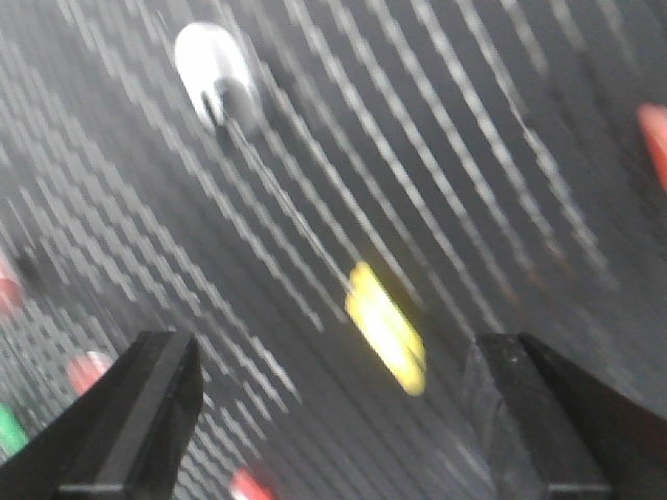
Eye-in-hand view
[INFO] distance camera to pixel [372, 43]: 26.4 cm
[INFO] pixel [451, 79] camera range: 26.4 cm
[INFO] pixel [270, 123] depth from viewpoint: 29.6 cm
[INFO] pixel [448, 191] depth from viewpoint: 29.0 cm
[INFO] distant one of pixel [199, 109], pixel [155, 397]: pixel [199, 109]
[INFO] distance from camera to pixel [569, 349]: 32.3 cm
